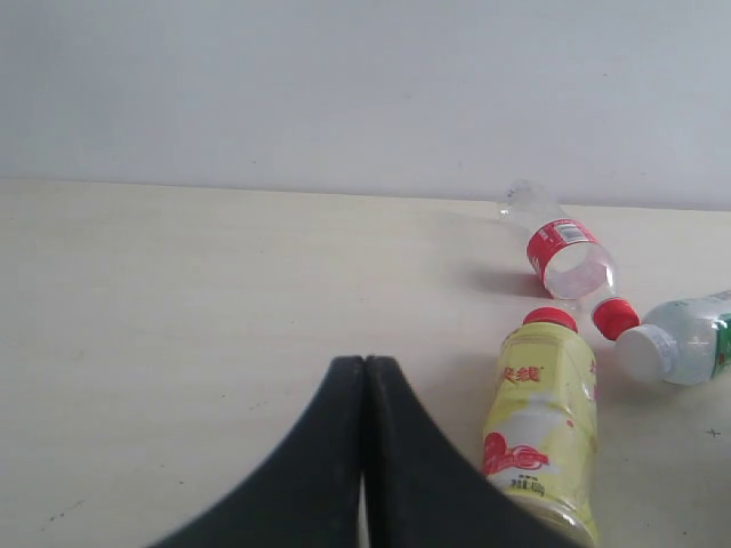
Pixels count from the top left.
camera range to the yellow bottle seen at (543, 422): 30.9 cm
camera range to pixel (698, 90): 69.0 cm
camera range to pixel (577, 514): 26.7 cm
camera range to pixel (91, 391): 37.7 cm
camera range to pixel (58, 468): 32.4 cm
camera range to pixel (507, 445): 30.1 cm
